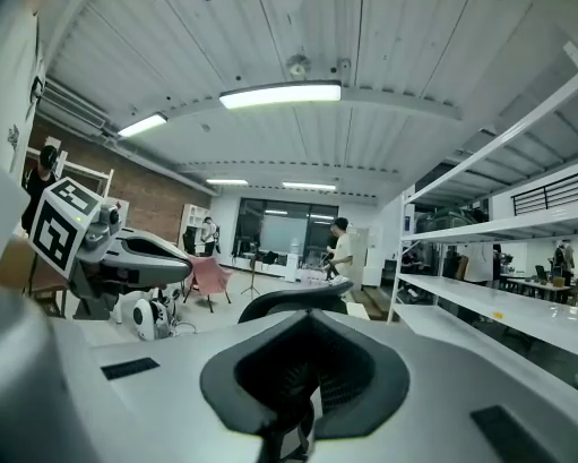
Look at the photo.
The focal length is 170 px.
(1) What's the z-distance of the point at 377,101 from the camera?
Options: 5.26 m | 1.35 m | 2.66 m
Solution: 1.35 m
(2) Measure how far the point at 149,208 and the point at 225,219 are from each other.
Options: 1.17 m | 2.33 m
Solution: 2.33 m
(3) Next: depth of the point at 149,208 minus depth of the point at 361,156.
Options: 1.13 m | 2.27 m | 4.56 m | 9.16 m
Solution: 1.13 m
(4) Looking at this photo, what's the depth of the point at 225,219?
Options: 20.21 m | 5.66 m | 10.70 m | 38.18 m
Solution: 5.66 m
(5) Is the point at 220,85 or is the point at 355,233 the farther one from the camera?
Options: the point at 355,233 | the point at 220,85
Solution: the point at 355,233
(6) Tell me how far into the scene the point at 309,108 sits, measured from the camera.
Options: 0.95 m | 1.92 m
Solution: 1.92 m
